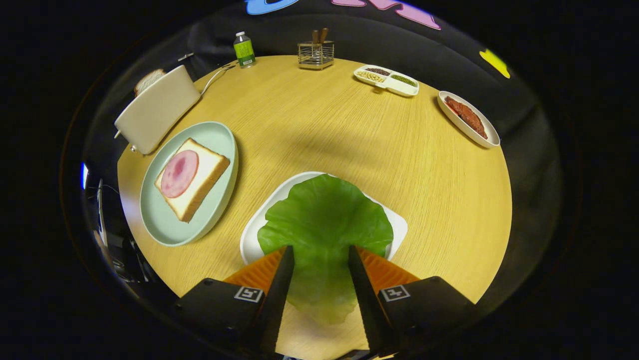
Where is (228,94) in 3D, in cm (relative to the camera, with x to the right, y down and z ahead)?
(-25.1, -27.7, 30.7)

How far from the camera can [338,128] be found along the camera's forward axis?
0.24 metres

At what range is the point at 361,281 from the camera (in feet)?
0.31

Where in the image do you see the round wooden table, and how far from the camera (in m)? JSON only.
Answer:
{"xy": [329, 125], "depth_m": 0.242}

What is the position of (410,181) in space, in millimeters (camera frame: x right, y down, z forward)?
(117, -8, 201)

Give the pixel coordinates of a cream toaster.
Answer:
[157, 110]

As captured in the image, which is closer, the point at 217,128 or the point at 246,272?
the point at 246,272

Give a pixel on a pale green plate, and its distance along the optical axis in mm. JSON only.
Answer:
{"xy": [219, 140], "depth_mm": 211}

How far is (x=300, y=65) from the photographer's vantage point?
1.087ft

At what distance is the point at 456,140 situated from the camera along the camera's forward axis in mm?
235

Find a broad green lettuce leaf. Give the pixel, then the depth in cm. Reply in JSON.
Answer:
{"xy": [325, 219], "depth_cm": 15.6}

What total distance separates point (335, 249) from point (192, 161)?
0.738ft

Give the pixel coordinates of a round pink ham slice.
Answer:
(178, 173)

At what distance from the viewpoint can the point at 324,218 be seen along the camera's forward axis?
0.513 ft

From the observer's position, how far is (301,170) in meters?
0.21

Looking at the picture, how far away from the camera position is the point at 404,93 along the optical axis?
0.27 meters

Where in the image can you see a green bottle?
[244, 50]

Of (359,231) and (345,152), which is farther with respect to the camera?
(345,152)

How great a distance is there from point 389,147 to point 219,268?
307 mm

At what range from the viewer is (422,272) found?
14.8cm

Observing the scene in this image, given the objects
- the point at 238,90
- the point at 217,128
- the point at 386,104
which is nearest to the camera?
the point at 217,128

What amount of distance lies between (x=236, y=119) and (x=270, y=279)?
1.001ft

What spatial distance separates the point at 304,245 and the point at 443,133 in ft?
1.07
